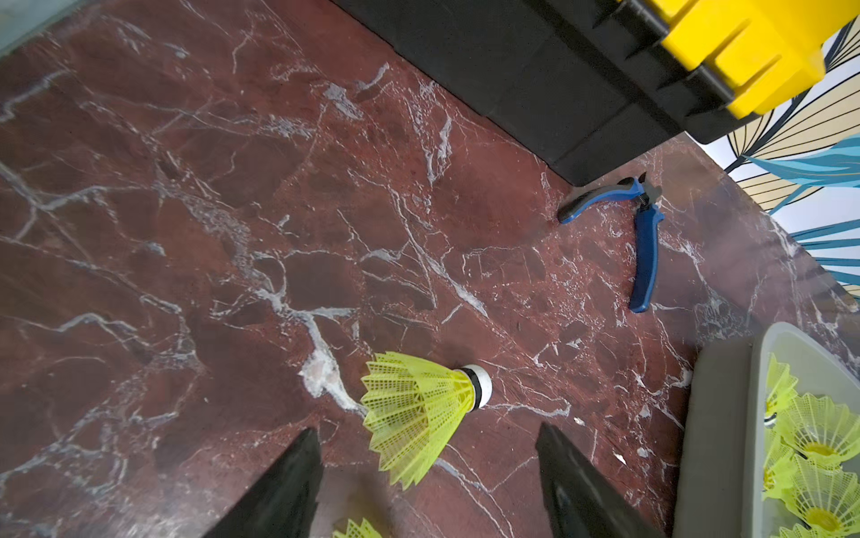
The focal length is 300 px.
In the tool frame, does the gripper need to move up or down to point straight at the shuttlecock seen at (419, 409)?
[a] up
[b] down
[b]
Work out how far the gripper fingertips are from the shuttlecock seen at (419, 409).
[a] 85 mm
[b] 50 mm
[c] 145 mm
[a]
